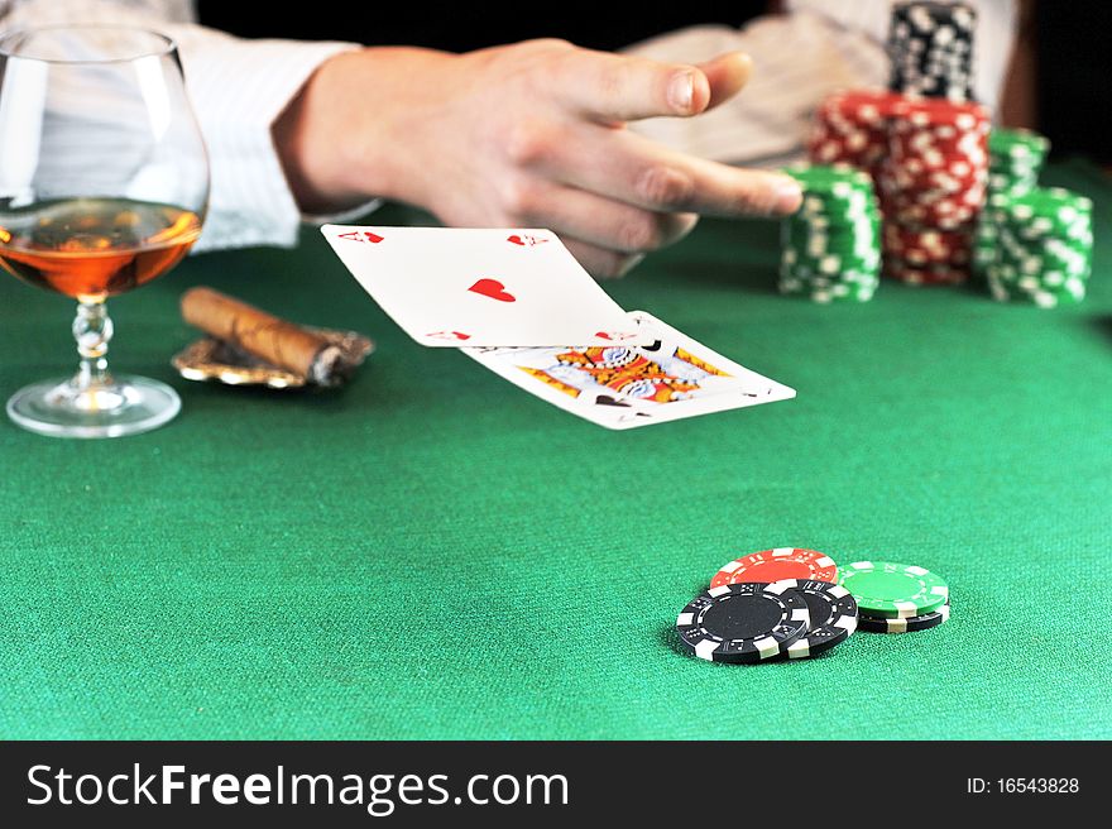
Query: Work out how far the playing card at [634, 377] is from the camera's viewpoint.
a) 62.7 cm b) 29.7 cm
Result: a
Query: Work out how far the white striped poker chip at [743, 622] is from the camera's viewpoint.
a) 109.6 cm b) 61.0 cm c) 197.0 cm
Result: b
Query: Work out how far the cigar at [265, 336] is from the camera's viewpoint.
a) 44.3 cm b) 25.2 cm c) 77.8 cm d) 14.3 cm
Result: c
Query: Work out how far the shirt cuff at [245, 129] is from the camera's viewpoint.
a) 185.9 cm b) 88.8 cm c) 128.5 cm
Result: b
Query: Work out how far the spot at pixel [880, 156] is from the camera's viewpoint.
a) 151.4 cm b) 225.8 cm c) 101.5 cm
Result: c
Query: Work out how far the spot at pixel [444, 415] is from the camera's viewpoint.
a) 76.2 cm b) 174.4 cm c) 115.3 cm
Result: a
